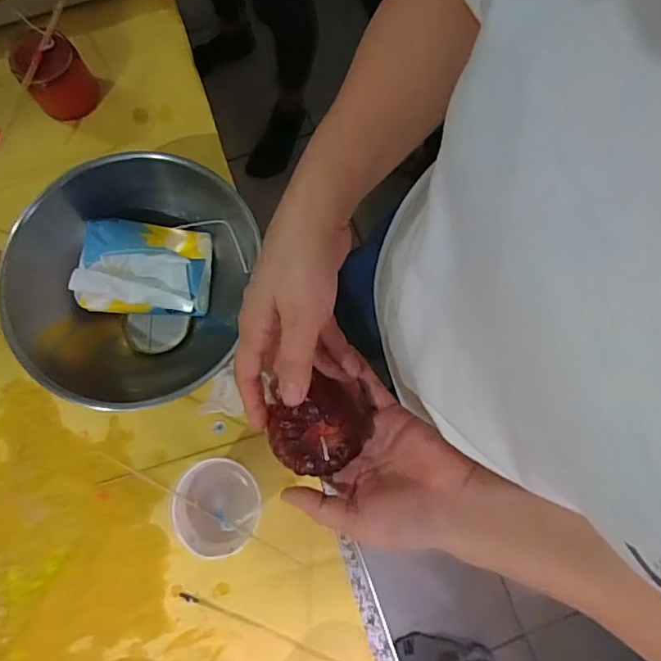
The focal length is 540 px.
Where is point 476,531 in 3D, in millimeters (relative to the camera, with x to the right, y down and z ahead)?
(91, 123, 366)

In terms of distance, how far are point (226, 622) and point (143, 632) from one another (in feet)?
0.247

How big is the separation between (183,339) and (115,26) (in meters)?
0.379

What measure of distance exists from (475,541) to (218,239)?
35.6 cm

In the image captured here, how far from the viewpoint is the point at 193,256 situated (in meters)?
0.519

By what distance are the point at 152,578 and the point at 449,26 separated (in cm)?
51.8

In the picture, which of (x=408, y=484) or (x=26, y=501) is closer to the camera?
(x=408, y=484)

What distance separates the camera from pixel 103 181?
510 millimetres

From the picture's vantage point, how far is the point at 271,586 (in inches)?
21.03

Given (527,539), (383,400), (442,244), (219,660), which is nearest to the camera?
(442,244)

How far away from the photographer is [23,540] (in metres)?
0.522

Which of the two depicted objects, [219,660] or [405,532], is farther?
[219,660]

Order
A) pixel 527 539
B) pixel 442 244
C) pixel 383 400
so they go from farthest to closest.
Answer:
pixel 383 400 > pixel 527 539 > pixel 442 244

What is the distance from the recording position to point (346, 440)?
38.1 cm

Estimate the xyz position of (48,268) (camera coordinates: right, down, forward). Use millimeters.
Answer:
(-289, -66, 535)

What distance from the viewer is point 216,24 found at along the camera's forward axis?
118.8 centimetres

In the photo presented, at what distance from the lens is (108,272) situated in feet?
1.656

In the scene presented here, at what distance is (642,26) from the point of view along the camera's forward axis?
0.526 feet

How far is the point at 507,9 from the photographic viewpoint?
7.60 inches

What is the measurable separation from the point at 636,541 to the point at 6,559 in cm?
53.5

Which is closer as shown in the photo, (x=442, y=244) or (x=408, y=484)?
(x=442, y=244)

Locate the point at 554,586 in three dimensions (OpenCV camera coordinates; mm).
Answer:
(133, 150, 354)

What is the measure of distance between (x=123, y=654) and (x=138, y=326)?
29.6cm
